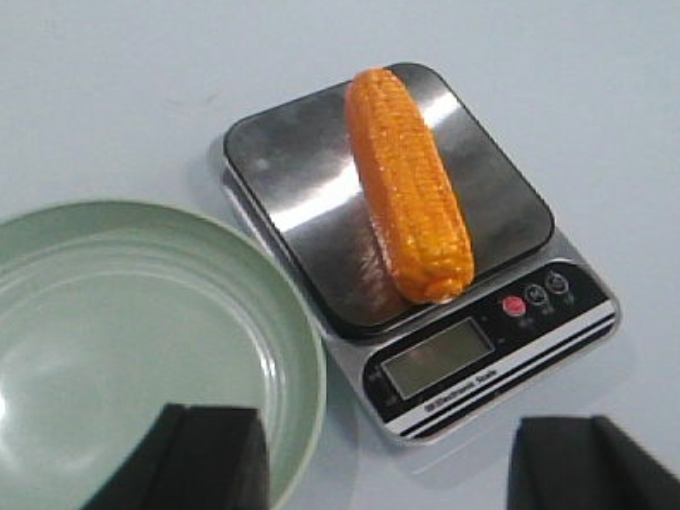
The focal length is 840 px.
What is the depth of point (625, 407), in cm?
43.3
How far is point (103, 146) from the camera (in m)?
0.472
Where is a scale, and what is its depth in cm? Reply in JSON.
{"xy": [425, 368], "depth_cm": 40.1}
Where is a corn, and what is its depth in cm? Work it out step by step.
Pixel: (418, 218)
Opposite edges: (366, 199), (446, 172)
Apparent size = √((446 − 366)² + (199 − 172)²) = 84 px
Physical size ≈ 4.0 cm
Distance from the camera = focal length × physical size ÷ apparent size = 840 × 4.0 ÷ 84 = 40.0 cm
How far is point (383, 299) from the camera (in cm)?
40.2
